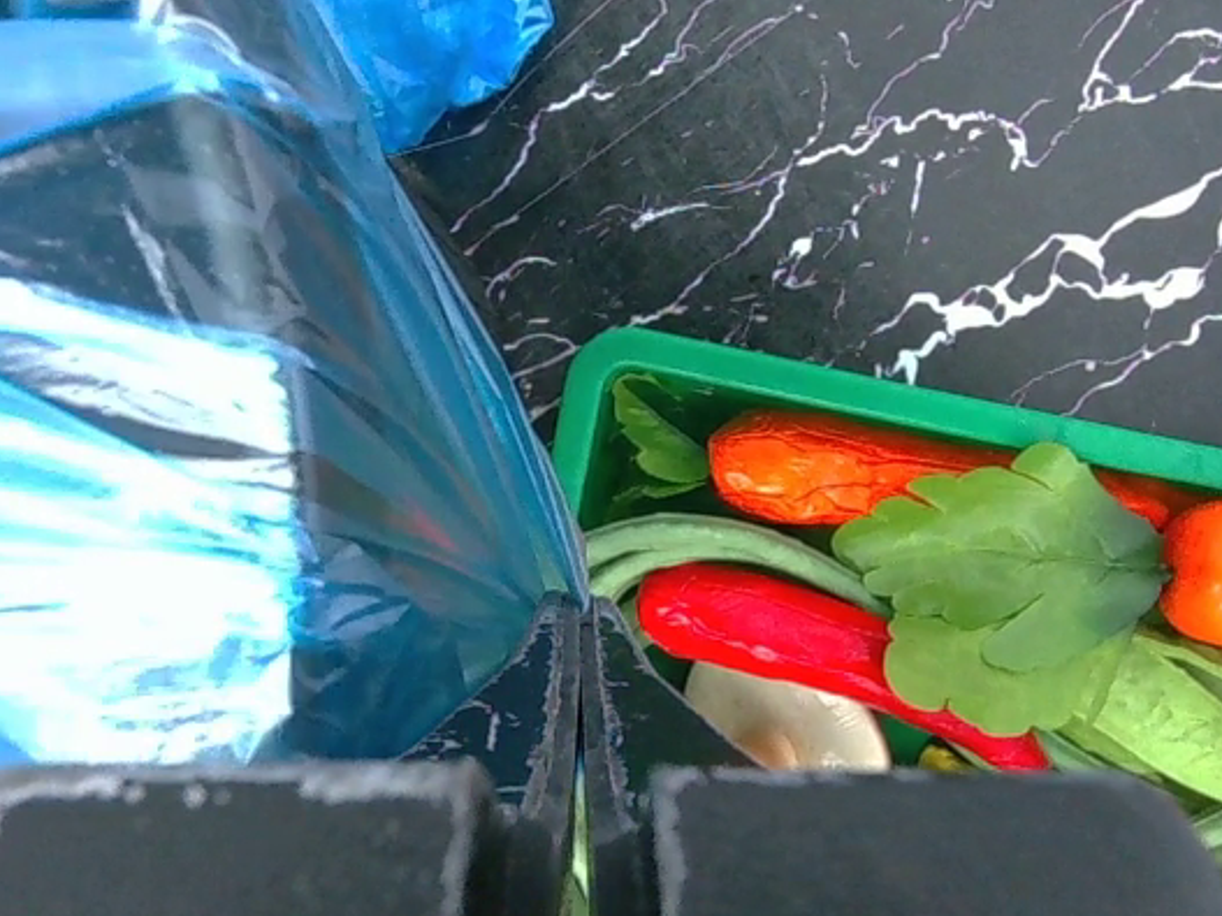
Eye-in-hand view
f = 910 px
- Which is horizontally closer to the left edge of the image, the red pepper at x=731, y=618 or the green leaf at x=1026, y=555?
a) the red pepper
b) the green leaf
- a
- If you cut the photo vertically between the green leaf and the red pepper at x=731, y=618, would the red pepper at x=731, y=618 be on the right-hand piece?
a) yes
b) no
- b
